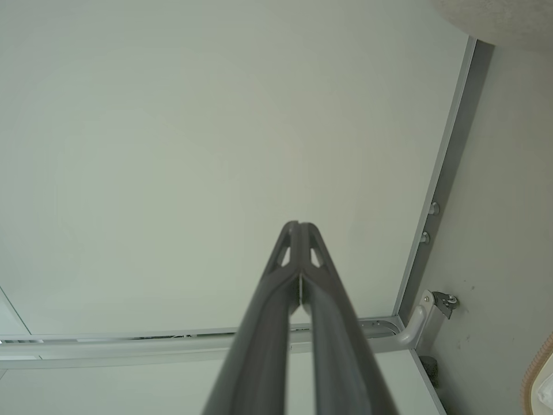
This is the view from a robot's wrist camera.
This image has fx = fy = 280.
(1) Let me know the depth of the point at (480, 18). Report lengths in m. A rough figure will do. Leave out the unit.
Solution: 0.25
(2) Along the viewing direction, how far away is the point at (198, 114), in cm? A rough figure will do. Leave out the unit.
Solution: 61
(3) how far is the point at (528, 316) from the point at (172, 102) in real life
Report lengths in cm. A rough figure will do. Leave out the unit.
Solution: 83
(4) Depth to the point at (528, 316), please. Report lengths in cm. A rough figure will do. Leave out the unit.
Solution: 51
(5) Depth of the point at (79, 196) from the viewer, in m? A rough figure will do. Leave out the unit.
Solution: 0.67
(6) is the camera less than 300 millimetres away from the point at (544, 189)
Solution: No
